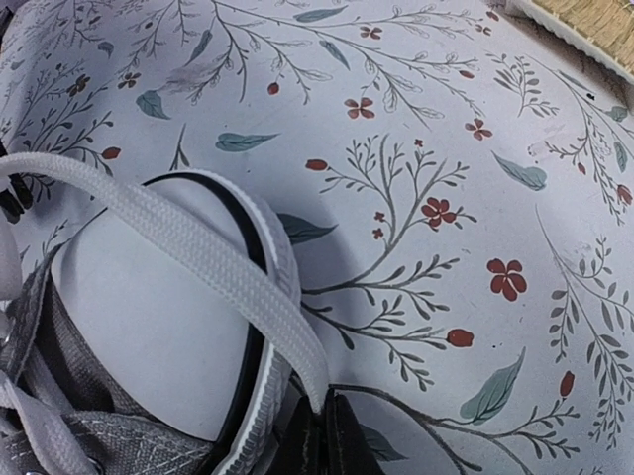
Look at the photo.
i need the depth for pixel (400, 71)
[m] about 0.149 m
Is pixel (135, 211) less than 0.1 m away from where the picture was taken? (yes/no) yes
